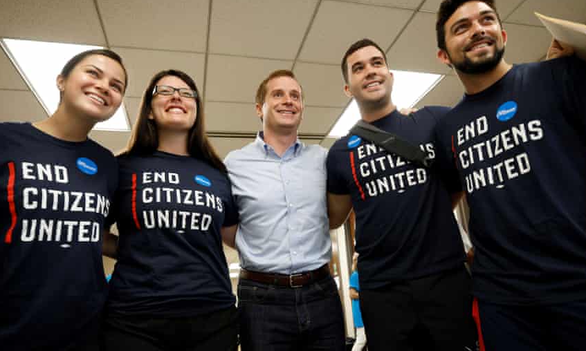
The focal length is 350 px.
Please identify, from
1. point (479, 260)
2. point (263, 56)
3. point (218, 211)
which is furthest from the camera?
point (263, 56)

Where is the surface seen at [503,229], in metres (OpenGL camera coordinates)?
(0.64, -0.16, -1.06)

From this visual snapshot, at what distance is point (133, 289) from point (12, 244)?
1.24 feet

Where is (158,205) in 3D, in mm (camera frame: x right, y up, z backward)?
(-506, -114, -1330)

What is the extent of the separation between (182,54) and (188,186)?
6.67ft

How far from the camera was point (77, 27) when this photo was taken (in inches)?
105

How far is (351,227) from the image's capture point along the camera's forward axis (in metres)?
6.63

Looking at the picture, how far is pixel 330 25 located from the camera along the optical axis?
283 centimetres

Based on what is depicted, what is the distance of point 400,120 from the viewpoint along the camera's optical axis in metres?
1.55

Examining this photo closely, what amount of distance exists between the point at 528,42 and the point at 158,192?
3486 millimetres

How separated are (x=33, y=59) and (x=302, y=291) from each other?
3.07m

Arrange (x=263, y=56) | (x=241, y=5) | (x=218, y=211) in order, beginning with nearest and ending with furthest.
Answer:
(x=218, y=211) < (x=241, y=5) < (x=263, y=56)

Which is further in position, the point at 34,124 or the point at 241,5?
the point at 241,5

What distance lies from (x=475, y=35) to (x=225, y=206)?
118cm

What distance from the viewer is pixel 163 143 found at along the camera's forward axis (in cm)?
159

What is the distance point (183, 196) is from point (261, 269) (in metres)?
0.44

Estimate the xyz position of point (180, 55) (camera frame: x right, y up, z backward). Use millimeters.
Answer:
(-976, 1044, -3073)

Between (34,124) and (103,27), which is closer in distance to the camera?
(34,124)

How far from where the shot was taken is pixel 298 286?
145cm

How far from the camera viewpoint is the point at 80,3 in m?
2.47

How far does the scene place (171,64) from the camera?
125 inches

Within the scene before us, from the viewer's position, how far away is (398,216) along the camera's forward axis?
4.40ft

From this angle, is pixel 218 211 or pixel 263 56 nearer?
pixel 218 211
